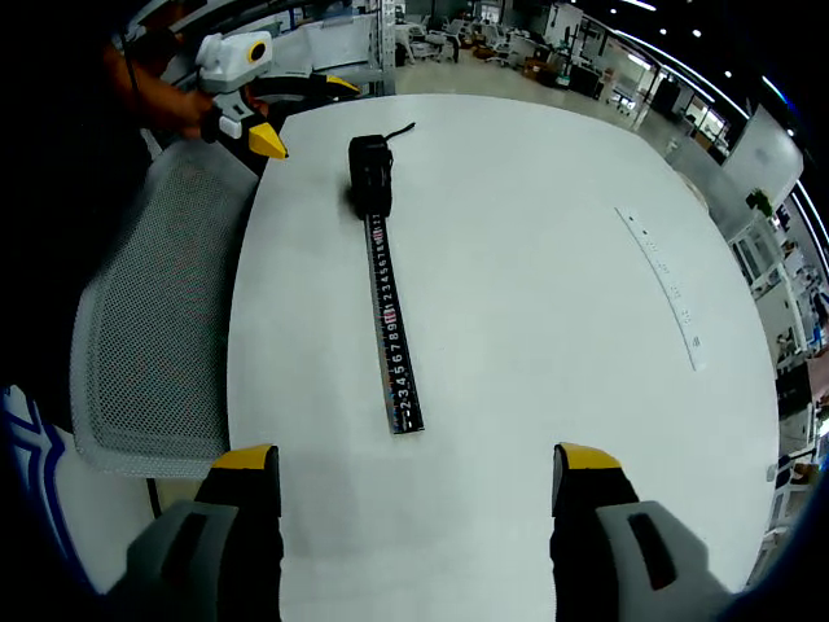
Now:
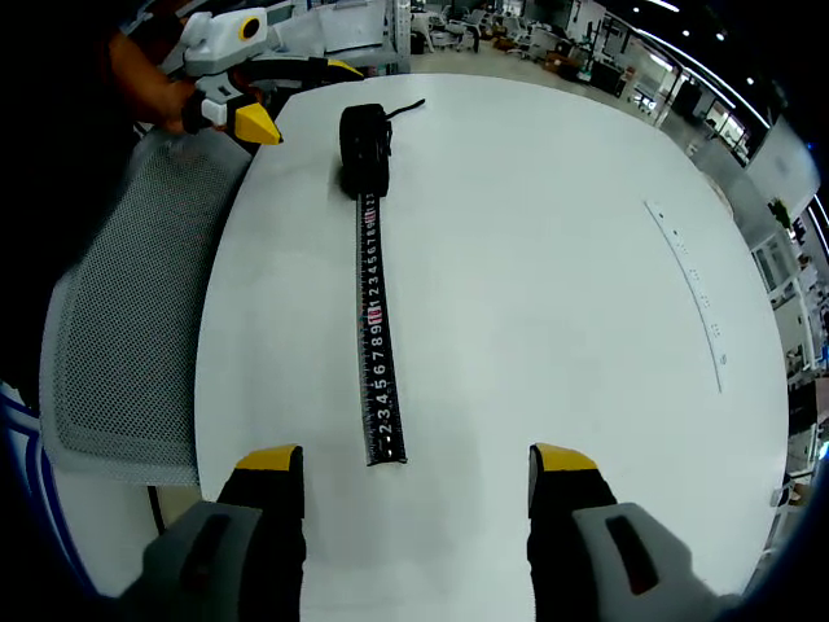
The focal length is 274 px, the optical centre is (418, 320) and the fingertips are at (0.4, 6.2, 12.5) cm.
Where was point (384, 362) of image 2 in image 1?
[401, 353]
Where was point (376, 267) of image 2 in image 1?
[388, 277]
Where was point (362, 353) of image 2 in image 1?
[381, 346]
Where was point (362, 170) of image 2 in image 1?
[369, 193]
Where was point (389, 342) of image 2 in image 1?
[404, 338]
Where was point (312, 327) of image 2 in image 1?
[336, 329]
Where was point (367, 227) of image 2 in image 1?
[376, 243]
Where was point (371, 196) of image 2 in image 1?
[377, 216]
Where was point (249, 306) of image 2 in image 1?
[273, 314]
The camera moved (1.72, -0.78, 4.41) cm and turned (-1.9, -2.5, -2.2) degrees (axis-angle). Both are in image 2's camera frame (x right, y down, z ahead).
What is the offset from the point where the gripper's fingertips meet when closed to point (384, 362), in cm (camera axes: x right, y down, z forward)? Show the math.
Match in image 1: (401, 353)
Lens distortion: small
With the camera's turn undone = (401, 353) rotated by (1.9, 2.5, 2.2) degrees = (412, 343)
Parallax in x = 412 - 384 = 28 px
Pixels from centre = 412 - 418 = -6 px
Depth = (focal length * move right - pixels from centre * move ahead) / parallax = (274 * 1.72 - (-6) * 4.41) / 28 = (471.28 - (-26.46)) / 28 = 497.74 / 28 = 17.8 cm
Right of the camera = (x - centre x) * depth / focal length = (384 - 418) * 17.8 / 274 = -2.2 cm
Down from the camera = (y - centre y) * depth / focal length = (362 - 320) * 17.8 / 274 = 2.7 cm
From the fingertips = (right, down, depth) - fingertips = (-2.2, 2.7, 17.8) - (0.4, 6.2, 12.5) = (-2.6, -3.5, 5.3) cm
Between the fingers? no
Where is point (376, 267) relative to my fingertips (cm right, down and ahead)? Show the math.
Match in image 1: (388, 277)
Lens distortion: small
With the camera's turn undone = (388, 277) rotated by (1.9, 2.5, 2.2) degrees = (402, 267)
Parallax in x = 402 - 376 = 26 px
Pixels from centre = 402 - 418 = -16 px
Depth = (focal length * move right - pixels from centre * move ahead) / parallax = (274 * 1.72 - (-16) * 4.41) / 26 = (471.28 - (-70.56)) / 26 = 541.84 / 26 = 20.8 cm
Right of the camera = (x - centre x) * depth / focal length = (376 - 418) * 20.8 / 274 = -3.2 cm
Down from the camera = (y - centre y) * depth / focal length = (267 - 320) * 20.8 / 274 = -4.0 cm
From the fingertips = (right, down, depth) - fingertips = (-3.2, -4.0, 20.8) - (0.4, 6.2, 12.5) = (-3.6, -10.2, 8.3) cm
Between the fingers? no
